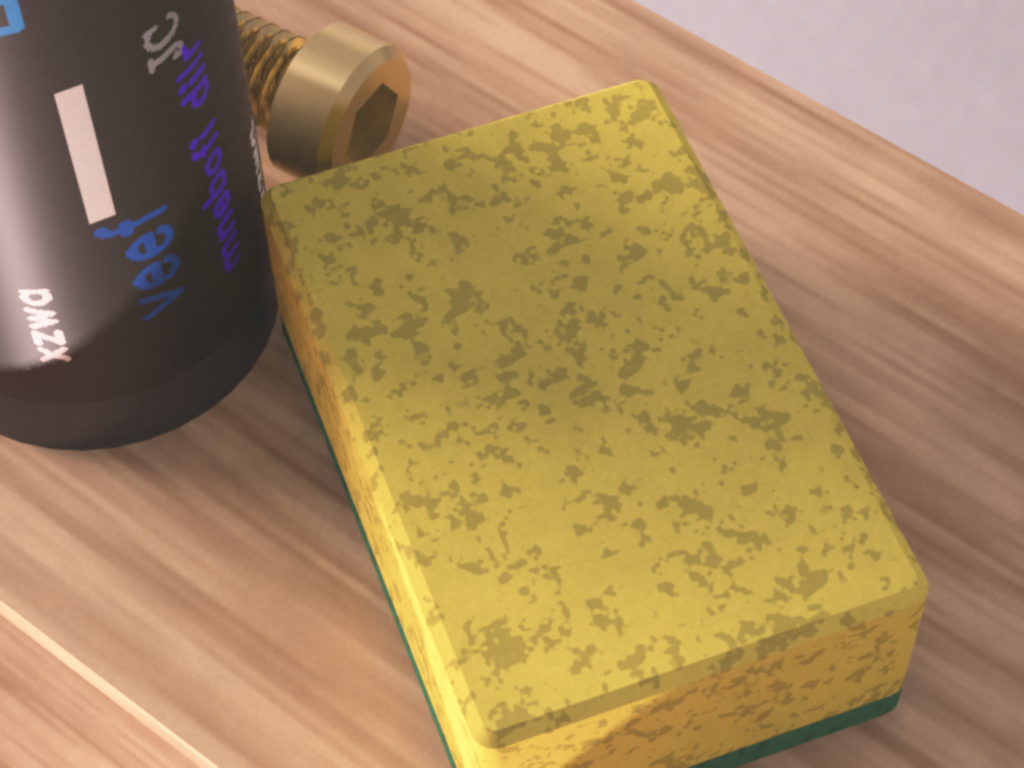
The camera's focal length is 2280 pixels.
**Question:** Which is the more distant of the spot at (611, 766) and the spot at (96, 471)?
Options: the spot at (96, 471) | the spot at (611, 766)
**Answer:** the spot at (96, 471)

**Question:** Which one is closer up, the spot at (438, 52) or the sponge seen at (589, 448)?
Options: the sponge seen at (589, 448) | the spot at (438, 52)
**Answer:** the sponge seen at (589, 448)

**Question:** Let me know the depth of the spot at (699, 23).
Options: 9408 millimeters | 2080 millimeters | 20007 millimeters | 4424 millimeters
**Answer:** 2080 millimeters

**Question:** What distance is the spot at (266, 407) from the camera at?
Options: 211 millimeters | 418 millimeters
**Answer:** 418 millimeters

